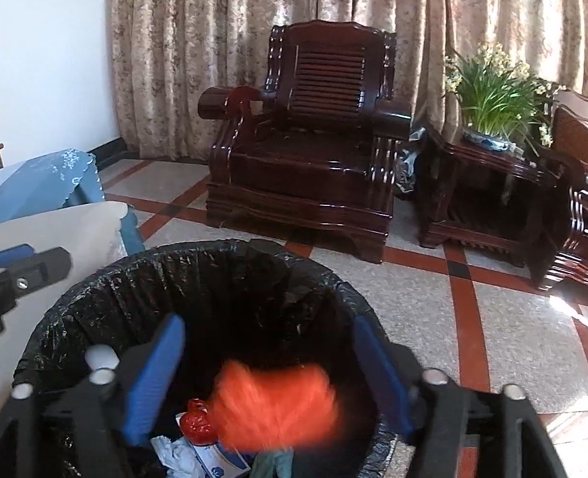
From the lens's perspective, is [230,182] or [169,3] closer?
[230,182]

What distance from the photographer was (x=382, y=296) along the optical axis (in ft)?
3.324

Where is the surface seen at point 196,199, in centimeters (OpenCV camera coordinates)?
(-53.5, -21.9, 158.3)

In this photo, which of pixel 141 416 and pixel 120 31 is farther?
pixel 120 31

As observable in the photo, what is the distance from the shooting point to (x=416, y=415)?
0.068 metres

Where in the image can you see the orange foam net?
(275, 412)

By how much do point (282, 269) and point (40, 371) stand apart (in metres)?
0.269

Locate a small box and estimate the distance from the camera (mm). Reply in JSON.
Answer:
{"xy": [222, 458], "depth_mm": 310}

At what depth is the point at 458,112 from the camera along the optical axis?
143.2 cm

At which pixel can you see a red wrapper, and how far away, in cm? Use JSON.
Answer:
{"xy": [197, 422], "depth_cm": 32.5}

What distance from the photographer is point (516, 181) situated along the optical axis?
4.784 ft

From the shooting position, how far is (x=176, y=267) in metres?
0.324

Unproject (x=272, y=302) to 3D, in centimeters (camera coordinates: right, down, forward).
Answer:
(-2.3, 7.0, 32.4)

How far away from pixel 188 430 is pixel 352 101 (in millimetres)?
1550

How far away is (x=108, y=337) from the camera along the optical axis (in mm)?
280

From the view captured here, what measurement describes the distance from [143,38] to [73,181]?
1.531 metres

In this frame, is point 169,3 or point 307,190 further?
point 169,3

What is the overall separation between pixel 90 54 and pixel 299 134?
6.316ft

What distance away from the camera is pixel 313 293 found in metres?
0.294

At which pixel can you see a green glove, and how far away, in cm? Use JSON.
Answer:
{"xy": [268, 470], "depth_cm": 28.4}

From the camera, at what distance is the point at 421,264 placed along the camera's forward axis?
1173 millimetres
